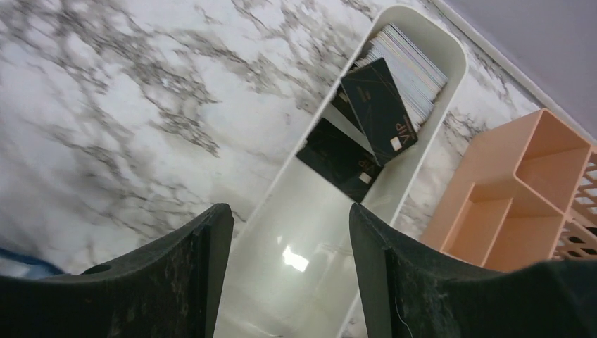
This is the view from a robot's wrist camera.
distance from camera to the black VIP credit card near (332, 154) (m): 0.322
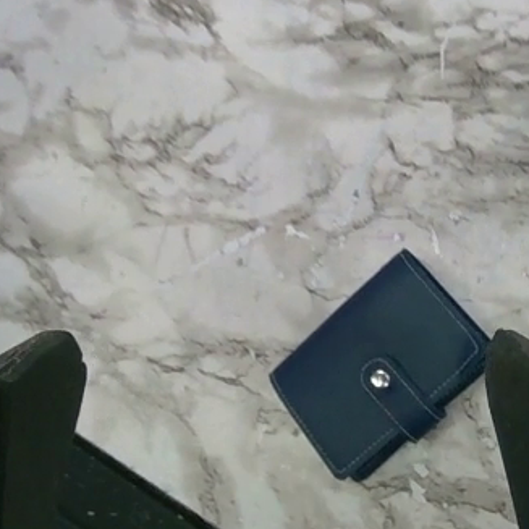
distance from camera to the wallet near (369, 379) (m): 0.359
